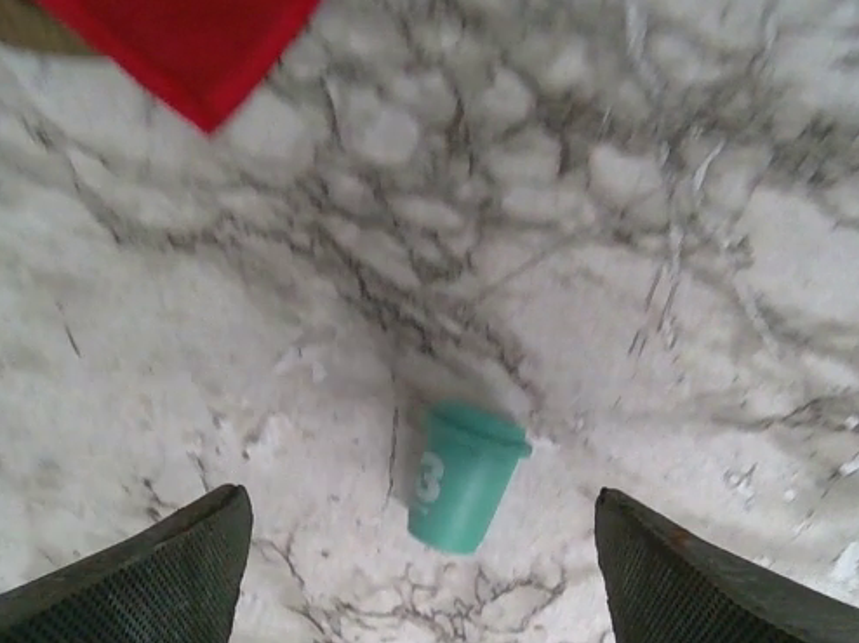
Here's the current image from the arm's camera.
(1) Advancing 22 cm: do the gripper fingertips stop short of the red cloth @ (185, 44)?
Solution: No.
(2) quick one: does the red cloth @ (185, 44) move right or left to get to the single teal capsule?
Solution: right
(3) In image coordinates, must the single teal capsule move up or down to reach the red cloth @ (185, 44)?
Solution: up
